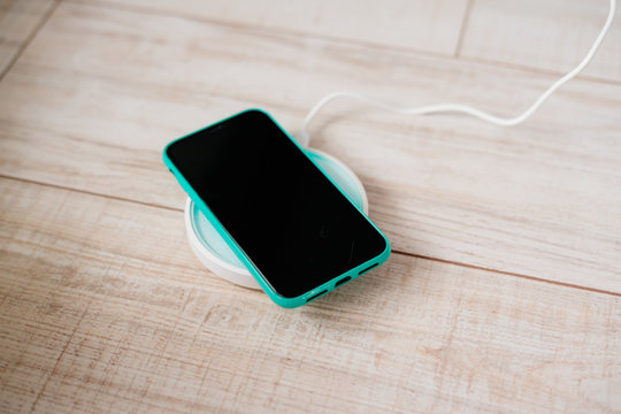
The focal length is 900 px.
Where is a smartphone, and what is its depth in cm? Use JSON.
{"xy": [276, 208], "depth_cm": 57.5}
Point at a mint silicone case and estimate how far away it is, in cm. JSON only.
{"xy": [240, 252], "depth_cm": 55.6}
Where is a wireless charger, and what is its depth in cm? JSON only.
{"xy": [227, 255], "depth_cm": 57.9}
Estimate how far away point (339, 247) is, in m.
0.555
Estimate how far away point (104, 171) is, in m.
0.649
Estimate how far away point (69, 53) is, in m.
0.733
